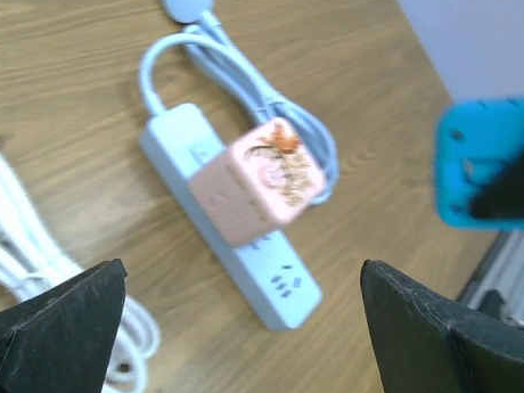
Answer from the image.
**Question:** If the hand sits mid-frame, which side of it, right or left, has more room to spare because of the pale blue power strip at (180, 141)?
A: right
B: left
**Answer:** A

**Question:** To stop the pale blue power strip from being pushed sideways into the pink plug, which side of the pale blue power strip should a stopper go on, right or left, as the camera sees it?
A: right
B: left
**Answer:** A

